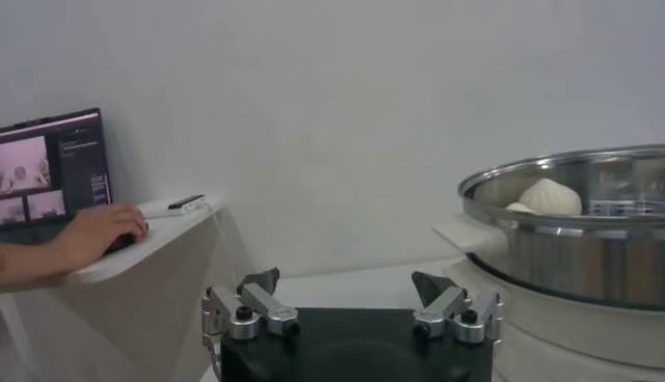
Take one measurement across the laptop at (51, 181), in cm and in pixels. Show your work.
Real size ≈ 24.1 cm
Edge pixels: (42, 119), (58, 227)
Size in the image = √((58 − 42)² + (227 − 119)²) = 109 px
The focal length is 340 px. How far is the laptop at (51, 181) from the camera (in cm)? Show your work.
Depth = focal length × real size / size in the image = 340 × 24.1 / 109 = 75.2 cm
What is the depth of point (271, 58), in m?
0.685
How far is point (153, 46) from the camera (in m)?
0.709
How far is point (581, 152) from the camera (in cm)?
45.3
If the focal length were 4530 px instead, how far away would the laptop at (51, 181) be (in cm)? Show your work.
Depth = focal length × real size / size in the image = 4530 × 24.1 / 109 = 1001.6 cm
